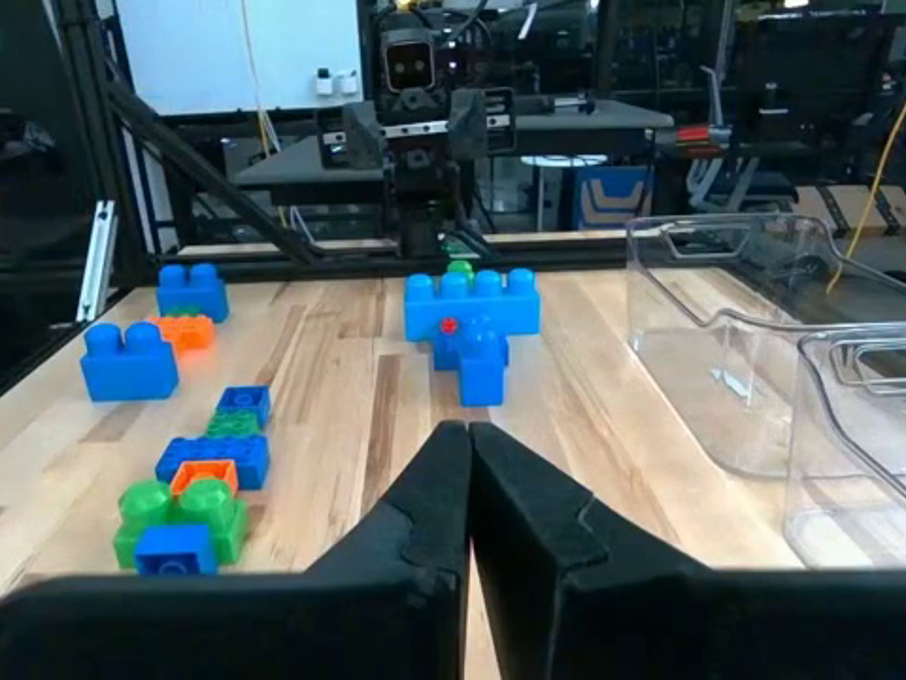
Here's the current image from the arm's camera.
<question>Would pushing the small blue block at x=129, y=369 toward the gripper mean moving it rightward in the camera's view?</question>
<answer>yes</answer>
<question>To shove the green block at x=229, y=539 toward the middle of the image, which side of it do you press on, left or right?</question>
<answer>left</answer>
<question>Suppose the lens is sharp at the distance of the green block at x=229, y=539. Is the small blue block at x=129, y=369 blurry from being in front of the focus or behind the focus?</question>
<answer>behind the focus</answer>
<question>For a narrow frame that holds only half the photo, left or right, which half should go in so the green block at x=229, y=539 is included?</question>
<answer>left</answer>
